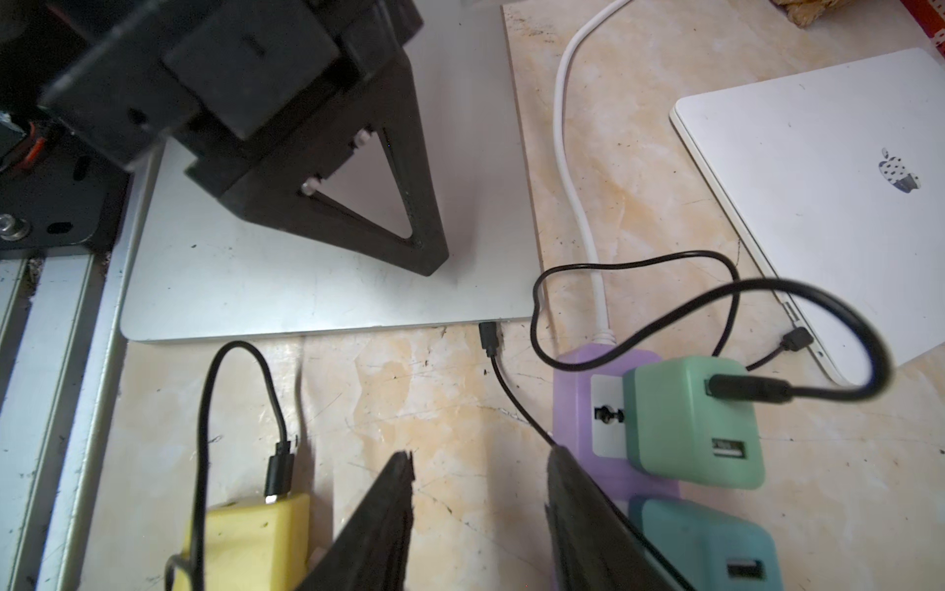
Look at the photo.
Verify: TCP axis passes within 4.3 centimeters of the green adapter seen at (690, 432). True or false?
=> False
What's the lateral misalignment of the purple power strip seen at (625, 483) relative to the jaws? Reply in plain English.
=> Close to 6.5 centimeters right.
fingertips to the white laptop seen at (818, 150) under 70 centimeters? True or false?
=> True
how much further forward from the gripper tips to the green adapter seen at (690, 432)
Reply in plain English.
=> Around 1.9 centimeters forward.
Estimate depth: the purple power strip seen at (625, 483). Reply in plain English.
=> Approximately 14.5 centimeters.
wrist cam says up or down from the gripper's centerline for the purple power strip seen at (625, 483)? Reply in plain English.
=> Go down.
